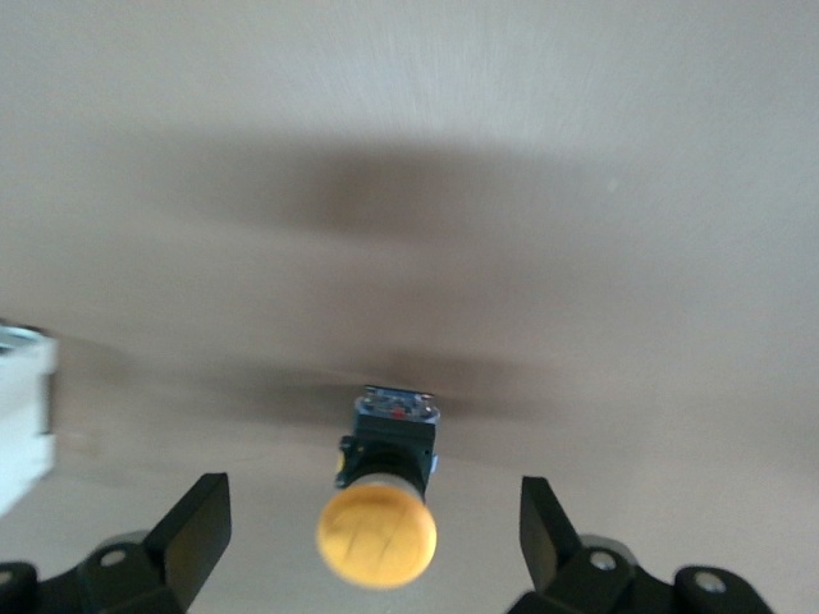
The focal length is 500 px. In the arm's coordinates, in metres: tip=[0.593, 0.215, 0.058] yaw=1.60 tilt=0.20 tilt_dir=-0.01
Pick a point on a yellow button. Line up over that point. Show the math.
Yellow button: at (376, 536)
Going straight down, the gripper lands at: (380, 489)
Gap right in the image ≈ 0.000 m
Gap up in the image ≈ -0.008 m
Image right, in the arm's axes = (cos(yaw), sin(yaw)) = (cos(1.60), sin(1.60)) = (-0.029, 1.000)
Image up, in the arm's axes = (-sin(yaw), cos(yaw)) = (-1.000, -0.029)
Move = gap right · image right + gap up · image up = 0.000 · (-0.029, 1.000) + (-0.008) · (-1.000, -0.029) = (0.008, 0.000) m
Target = tip + move = (0.593, 0.215) + (0.008, 0.000) = (0.601, 0.215) m
Length of the move = √(0.008² + 0.000²) = 0.008 m
Already lined up (within 0.02 m)? 0.008 < 0.02, so yes
